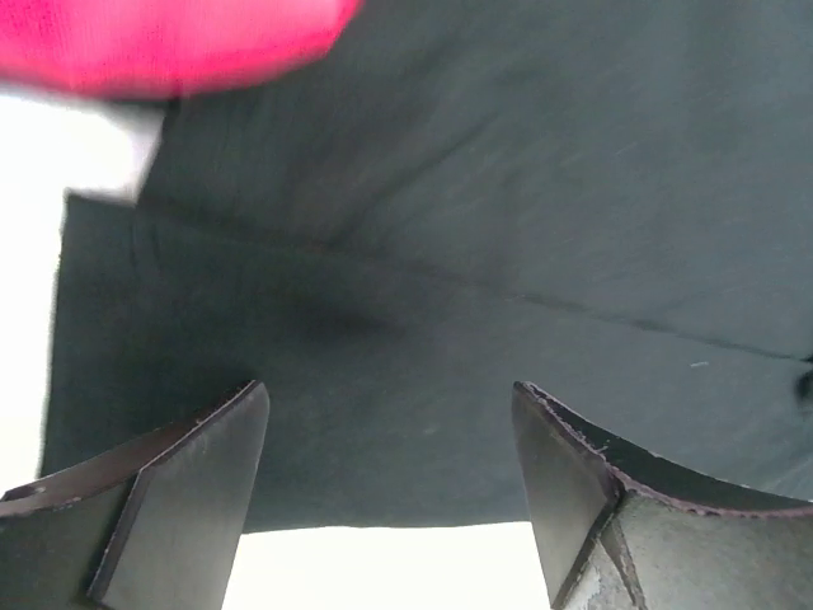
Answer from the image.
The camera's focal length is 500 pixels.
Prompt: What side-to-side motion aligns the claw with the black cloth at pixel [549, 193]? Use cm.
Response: right by 5.5 cm

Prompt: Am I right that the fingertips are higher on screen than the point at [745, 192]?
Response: no

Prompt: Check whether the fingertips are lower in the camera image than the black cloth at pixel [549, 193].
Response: yes

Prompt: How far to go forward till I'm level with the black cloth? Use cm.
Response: 6.1 cm

